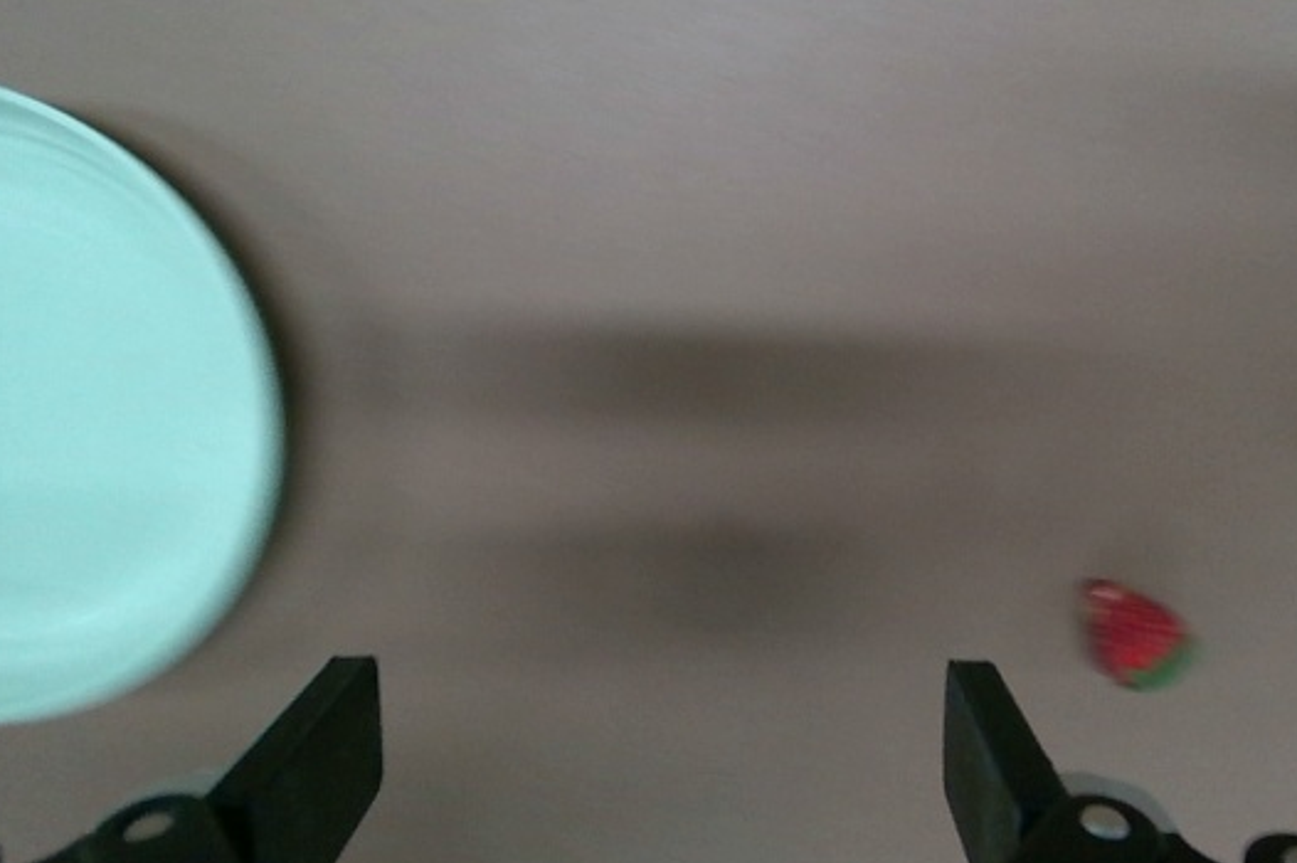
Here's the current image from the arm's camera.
Input: Quick one: is the strawberry under 2.1 inches wide?
A. No B. Yes
Output: B
Input: What's the z-distance of the strawberry from the camera?
A. 7.3 inches B. 12.4 inches
Output: B
Input: Please determine how far apart the strawberry at (1137,634) and the plate at (53,410) are.
A. 9.6 inches B. 31.1 inches C. 14.2 inches D. 21.0 inches
Output: C
